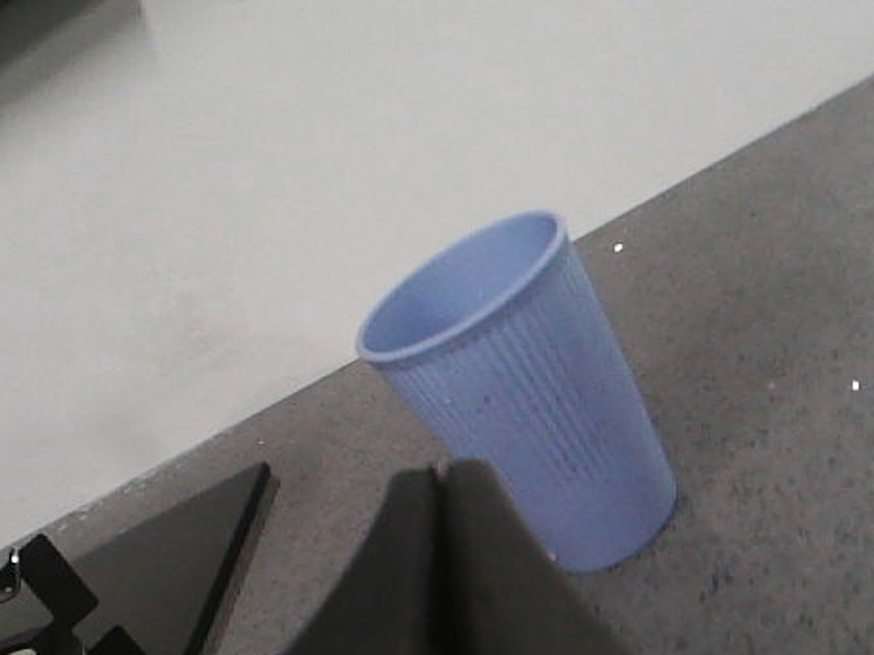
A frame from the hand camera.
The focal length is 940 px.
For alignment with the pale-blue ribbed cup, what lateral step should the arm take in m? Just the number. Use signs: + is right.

0.017

